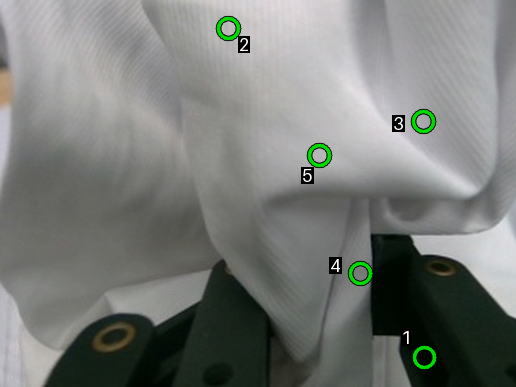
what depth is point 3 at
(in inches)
2.3 inches
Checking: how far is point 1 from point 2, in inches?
2.6 inches
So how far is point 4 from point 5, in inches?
1.1 inches
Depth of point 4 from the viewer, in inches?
2.7 inches
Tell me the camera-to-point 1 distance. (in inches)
2.4 inches
